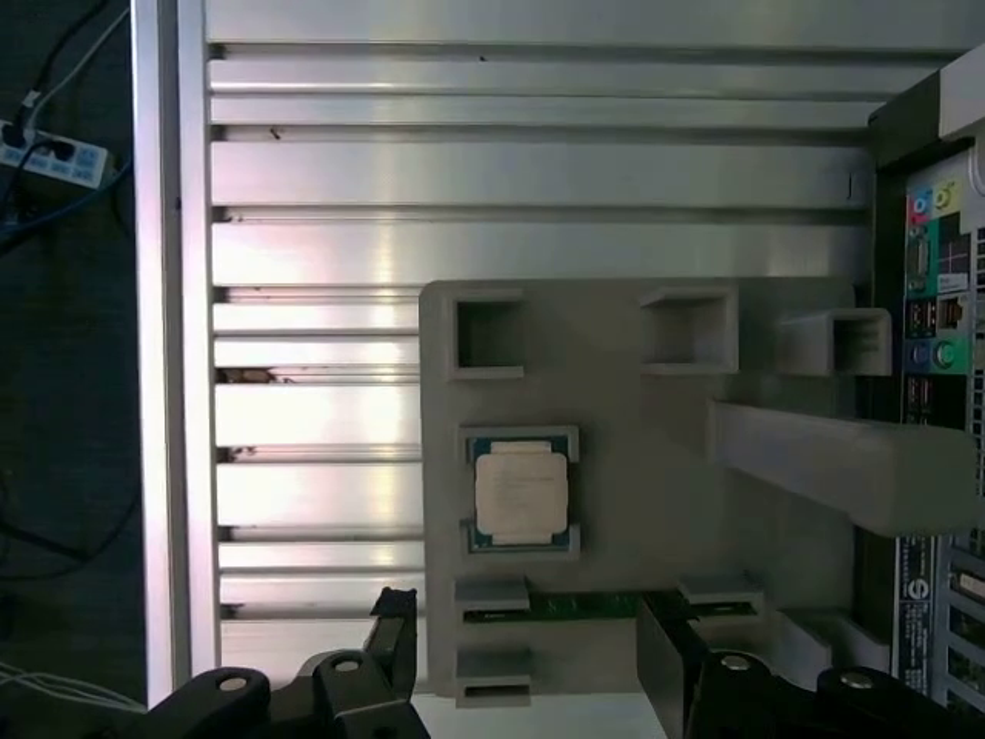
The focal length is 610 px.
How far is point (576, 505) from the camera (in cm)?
30.1
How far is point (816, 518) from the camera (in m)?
0.305
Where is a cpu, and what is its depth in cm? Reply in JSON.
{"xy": [517, 493], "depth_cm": 28.5}
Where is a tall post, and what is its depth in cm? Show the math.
Position in the image: (838, 453)
Edge pixels: (838, 512), (849, 420)
Size in pixels = sqrt((849 - 838)^2 + (512 - 420)^2) = 93 px
Actual size: about 2.8 cm
Distance from the camera = focal length * actual size / size in pixels = 610 * 2.8 / 93 = 18.4 cm
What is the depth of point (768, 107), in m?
0.303
